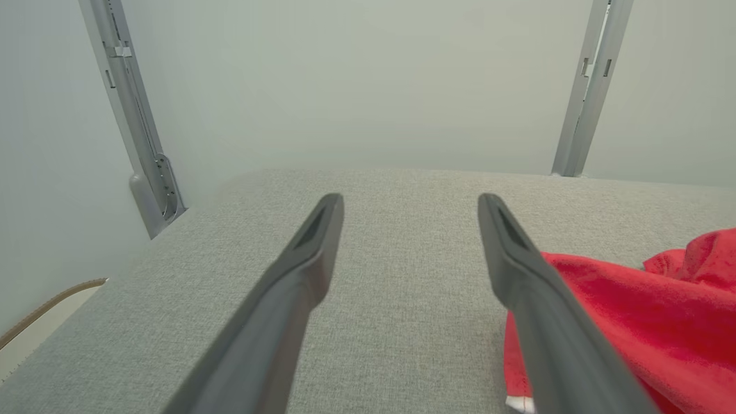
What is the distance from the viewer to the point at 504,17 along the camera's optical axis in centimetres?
60.9

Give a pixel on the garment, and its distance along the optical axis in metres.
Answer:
(700,322), 0.179 metres

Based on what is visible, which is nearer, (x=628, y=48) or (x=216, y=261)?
(x=216, y=261)

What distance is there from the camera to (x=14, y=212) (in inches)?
20.25

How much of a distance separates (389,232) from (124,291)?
0.24 m

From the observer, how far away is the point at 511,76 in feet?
2.17

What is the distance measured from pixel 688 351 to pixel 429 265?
0.18 metres

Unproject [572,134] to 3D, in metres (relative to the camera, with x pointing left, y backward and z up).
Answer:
(-0.450, -0.705, 0.160)

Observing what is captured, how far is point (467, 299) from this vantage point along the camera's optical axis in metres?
0.27

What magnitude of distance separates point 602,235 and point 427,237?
7.08 inches

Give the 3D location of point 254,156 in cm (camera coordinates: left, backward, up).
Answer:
(27.5, -84.3, 12.4)

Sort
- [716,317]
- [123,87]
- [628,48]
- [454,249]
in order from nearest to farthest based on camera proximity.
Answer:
1. [716,317]
2. [454,249]
3. [628,48]
4. [123,87]

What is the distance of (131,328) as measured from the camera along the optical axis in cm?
27.2

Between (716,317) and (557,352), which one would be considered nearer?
(557,352)

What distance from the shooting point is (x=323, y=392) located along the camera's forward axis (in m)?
0.22

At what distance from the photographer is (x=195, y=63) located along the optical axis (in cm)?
74.1

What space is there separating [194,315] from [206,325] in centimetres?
1.7

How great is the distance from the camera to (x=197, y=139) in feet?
2.76
